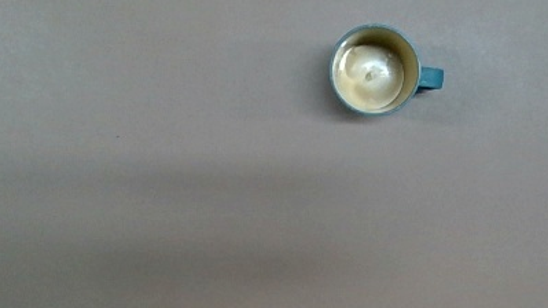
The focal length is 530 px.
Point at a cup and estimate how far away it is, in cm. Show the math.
Pixel: (378, 74)
Opposite edges: (334, 89), (414, 49)
Span in the image = sqrt((414 - 334)**2 + (89 - 49)**2) = 89 px
Actual span ~ 8.8 cm
Depth = focal length * actual span / span in the image = 530 * 8.8 / 89 = 52.4 cm
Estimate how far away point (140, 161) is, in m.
0.591
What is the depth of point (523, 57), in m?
0.565
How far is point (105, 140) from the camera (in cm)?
58.6
